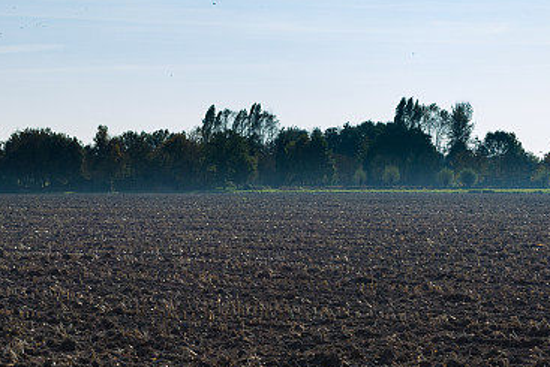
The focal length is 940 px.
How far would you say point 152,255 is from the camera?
2911 centimetres

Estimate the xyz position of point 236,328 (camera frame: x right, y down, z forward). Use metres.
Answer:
(-0.68, 2.54, 16.39)

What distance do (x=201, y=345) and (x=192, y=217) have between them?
36.5 metres

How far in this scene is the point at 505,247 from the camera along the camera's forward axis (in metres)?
30.7

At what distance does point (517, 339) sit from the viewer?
14837mm

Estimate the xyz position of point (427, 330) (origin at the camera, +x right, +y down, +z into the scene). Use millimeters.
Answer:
(2620, 2520, 15937)

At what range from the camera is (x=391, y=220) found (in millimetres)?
47292

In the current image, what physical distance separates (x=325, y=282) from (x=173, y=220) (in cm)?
2701

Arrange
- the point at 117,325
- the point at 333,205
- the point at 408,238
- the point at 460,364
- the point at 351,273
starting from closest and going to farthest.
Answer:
1. the point at 460,364
2. the point at 117,325
3. the point at 351,273
4. the point at 408,238
5. the point at 333,205

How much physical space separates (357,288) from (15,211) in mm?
41778

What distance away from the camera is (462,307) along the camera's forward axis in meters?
18.2

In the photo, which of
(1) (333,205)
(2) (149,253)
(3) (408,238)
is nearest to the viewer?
(2) (149,253)

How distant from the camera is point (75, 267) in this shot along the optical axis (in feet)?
85.0

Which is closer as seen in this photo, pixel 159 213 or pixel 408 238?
pixel 408 238

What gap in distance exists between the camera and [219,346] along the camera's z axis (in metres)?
14.9

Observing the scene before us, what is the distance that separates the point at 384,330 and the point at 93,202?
61.0 metres

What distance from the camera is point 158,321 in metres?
17.3

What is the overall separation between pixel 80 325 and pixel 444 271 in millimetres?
10445

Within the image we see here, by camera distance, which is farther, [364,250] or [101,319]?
[364,250]

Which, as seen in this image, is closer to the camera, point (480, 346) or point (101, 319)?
point (480, 346)

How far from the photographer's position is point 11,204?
7202 centimetres

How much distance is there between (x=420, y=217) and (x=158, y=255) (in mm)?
24303

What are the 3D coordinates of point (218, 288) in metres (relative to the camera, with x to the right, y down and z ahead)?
(-1.29, 2.40, 21.50)
